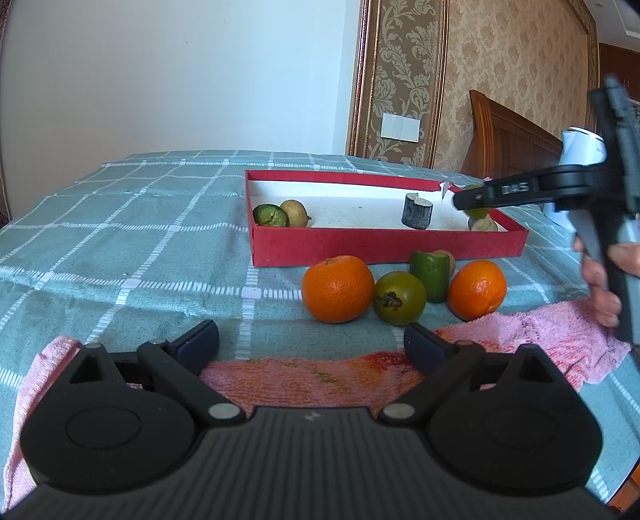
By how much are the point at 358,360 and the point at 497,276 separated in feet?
0.373

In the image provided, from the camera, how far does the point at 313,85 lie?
0.881 meters

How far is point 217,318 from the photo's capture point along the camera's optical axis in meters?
0.169

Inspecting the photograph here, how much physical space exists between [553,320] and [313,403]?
19.5 centimetres

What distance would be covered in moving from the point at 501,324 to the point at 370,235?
0.119 meters

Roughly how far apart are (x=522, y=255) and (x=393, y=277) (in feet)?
0.823

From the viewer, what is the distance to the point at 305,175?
0.388m

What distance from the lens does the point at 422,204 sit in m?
0.324

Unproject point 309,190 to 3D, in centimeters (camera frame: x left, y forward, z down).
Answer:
(0.3, 39.2, -8.3)

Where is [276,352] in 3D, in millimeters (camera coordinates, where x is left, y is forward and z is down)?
(18, 150, 53)

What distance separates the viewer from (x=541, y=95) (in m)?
1.272

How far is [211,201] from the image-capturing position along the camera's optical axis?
35.1 centimetres

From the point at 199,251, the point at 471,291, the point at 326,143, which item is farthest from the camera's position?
the point at 326,143

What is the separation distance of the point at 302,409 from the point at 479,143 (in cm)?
136.7

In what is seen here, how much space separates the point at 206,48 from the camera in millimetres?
707

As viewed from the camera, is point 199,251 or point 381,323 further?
point 199,251

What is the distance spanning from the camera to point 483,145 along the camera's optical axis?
3.518 feet

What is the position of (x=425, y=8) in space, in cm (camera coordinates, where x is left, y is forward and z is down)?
(-42.8, 77.6, -92.0)

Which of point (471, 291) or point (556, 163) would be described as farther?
point (556, 163)

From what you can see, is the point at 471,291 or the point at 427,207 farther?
the point at 427,207

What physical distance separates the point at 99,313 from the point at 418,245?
0.817ft

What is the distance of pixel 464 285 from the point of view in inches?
6.94

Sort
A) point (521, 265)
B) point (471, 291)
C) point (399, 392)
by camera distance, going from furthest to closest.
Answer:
point (521, 265)
point (471, 291)
point (399, 392)
